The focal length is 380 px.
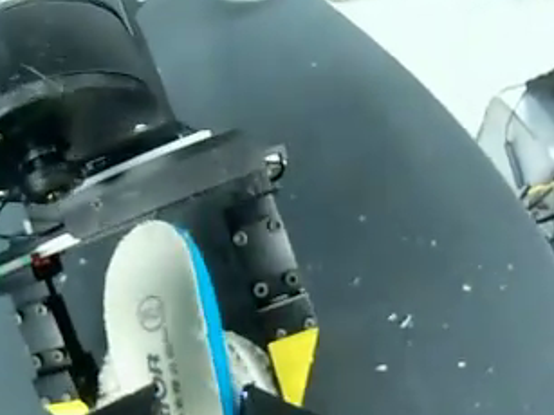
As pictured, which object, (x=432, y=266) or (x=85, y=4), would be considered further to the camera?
(x=432, y=266)

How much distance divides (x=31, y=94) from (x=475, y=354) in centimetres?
20.0

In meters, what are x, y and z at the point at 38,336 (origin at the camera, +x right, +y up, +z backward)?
(-0.096, -0.052, -0.128)

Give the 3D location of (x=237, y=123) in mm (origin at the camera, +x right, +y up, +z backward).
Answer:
(-25, 55, -246)

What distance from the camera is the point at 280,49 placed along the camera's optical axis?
0.920 ft

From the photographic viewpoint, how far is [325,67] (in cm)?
26.3

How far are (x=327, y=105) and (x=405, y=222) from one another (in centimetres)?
9.4

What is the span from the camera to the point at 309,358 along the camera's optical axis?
135 millimetres

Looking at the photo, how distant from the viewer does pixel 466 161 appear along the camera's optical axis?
0.695 feet

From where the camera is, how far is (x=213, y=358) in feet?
0.358

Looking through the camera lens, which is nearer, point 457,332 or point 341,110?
point 457,332

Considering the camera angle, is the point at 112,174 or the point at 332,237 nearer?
the point at 112,174

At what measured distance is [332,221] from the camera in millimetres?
203

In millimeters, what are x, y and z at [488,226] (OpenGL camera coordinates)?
(119, -7, -190)

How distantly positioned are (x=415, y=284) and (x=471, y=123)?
1.149 metres

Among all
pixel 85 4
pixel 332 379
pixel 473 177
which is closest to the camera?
pixel 85 4

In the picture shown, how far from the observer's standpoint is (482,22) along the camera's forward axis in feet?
4.569

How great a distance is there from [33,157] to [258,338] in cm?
13.1

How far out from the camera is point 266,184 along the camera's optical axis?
142 mm

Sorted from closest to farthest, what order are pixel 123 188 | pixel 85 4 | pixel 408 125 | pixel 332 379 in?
pixel 85 4 → pixel 123 188 → pixel 332 379 → pixel 408 125

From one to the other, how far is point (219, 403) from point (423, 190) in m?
0.158

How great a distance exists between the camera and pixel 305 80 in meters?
0.259

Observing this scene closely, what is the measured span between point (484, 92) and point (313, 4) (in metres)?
1.155
